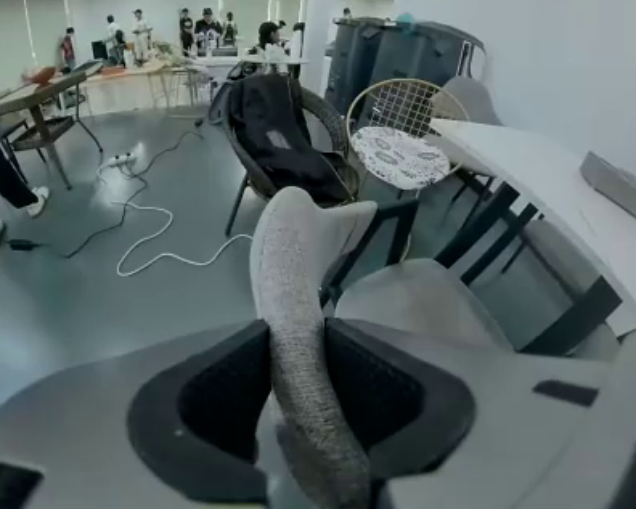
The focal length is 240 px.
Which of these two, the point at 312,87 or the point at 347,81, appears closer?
the point at 347,81

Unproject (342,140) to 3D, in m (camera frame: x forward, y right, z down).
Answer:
(0.934, 0.112, -0.470)

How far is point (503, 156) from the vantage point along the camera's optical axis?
1.284 feet

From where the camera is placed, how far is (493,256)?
3.145 feet

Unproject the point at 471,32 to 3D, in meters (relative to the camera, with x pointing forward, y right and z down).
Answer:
(1.177, 1.221, -1.546)

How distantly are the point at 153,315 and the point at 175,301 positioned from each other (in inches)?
4.06

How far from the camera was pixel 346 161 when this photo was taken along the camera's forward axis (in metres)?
0.950

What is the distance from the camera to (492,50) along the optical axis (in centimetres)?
111.5

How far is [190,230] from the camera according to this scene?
110.1 centimetres

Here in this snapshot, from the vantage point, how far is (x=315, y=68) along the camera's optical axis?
2.190 m

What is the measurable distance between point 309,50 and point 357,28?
0.793m

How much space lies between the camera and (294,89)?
811mm

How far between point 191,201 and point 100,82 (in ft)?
7.141

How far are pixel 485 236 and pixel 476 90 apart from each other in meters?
0.891

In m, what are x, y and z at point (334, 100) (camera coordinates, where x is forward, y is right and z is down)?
(2.003, 0.191, -1.454)

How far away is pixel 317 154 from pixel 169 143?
1.481 metres

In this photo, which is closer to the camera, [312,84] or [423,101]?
[423,101]

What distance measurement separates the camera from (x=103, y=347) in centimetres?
69.6

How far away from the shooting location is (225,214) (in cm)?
120.9

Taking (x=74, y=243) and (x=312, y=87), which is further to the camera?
(x=312, y=87)

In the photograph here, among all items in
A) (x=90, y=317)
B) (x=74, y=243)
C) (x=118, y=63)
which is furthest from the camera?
(x=118, y=63)

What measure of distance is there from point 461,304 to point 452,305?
27mm

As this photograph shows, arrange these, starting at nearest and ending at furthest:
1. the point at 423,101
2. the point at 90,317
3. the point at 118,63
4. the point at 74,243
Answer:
the point at 90,317 → the point at 74,243 → the point at 423,101 → the point at 118,63
